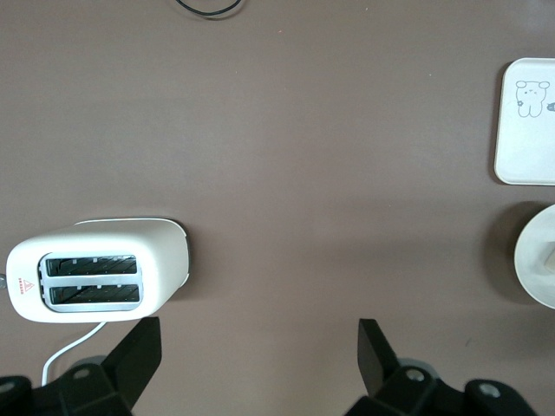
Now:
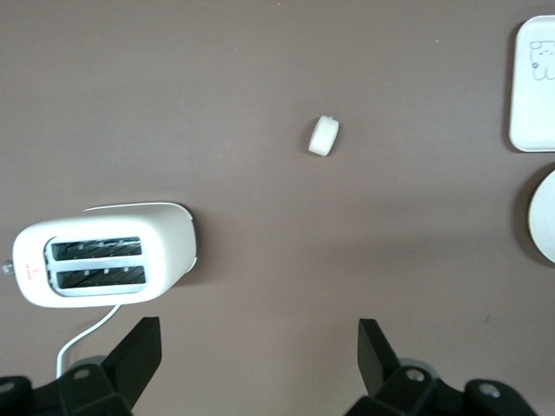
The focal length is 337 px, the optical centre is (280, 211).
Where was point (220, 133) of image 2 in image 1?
[217, 152]
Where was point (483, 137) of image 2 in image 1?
[470, 168]
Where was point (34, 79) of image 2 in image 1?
[33, 90]
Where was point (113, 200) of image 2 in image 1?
[107, 213]
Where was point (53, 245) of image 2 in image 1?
[47, 261]
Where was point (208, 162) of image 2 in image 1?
[204, 180]
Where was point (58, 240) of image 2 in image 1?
[52, 256]
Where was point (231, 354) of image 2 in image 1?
[219, 368]
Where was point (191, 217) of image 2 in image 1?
[185, 233]
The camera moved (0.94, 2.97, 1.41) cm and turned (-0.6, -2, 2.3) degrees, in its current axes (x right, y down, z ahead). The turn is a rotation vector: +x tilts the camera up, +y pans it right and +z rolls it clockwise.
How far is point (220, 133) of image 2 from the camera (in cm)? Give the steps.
Same point in image 1: (217, 152)
Lens distortion: small
Corrected for the turn = (217, 152) rotated by (0.6, 2, -2.3) degrees = (227, 151)
Shift in y = 151 - 133 = 18 px
Pixels from centre = 151 - 211 = -60 px
Depth = (focal length * move down - pixels from centre * move ahead) / shift = (337 * 2.97 - (-60) * 1.41) / 18 = (1000.89 - (-84.6)) / 18 = 1085.49 / 18 = 60.3 cm
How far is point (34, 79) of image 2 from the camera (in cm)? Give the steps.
Same point in image 1: (33, 90)
Lens distortion: small
Corrected for the turn = (33, 90) rotated by (0.6, 2, -2.3) degrees = (45, 99)
Shift in y = 99 - 79 = 20 px
Pixels from centre = 99 - 211 = -112 px
Depth = (focal length * move down - pixels from centre * move ahead) / shift = (337 * 2.97 - (-112) * 1.41) / 20 = (1000.89 - (-157.92)) / 20 = 1158.81 / 20 = 57.9 cm
